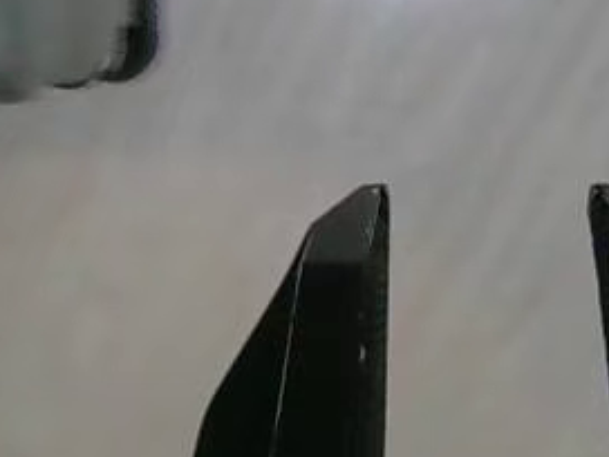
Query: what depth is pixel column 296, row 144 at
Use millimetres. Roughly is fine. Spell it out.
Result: six hundred forty-seven millimetres
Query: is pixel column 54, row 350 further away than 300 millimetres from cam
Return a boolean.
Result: true
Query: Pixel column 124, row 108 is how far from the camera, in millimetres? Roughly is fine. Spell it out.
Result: six hundred thirty millimetres
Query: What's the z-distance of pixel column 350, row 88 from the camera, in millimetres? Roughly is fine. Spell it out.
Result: six hundred thirty millimetres
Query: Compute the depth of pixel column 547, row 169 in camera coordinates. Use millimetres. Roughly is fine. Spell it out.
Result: six hundred fifty-six millimetres
